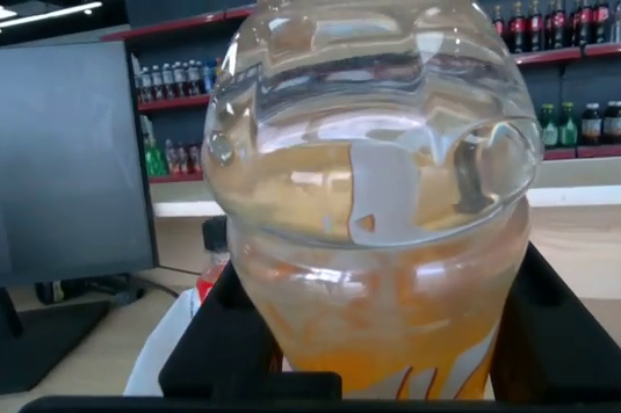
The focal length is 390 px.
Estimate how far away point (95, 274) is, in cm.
48.0
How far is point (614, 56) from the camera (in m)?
1.617
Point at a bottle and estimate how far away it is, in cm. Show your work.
Location: (590, 116)
Edge pixels: (590, 145), (592, 104)
Size in pixels = sqrt((592 - 590)**2 + (145 - 104)**2) = 41 px
Actual size ~ 17.5 cm
Depth = focal length * actual size / size in pixels = 390 * 17.5 / 41 = 166.5 cm
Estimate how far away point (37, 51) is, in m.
0.457
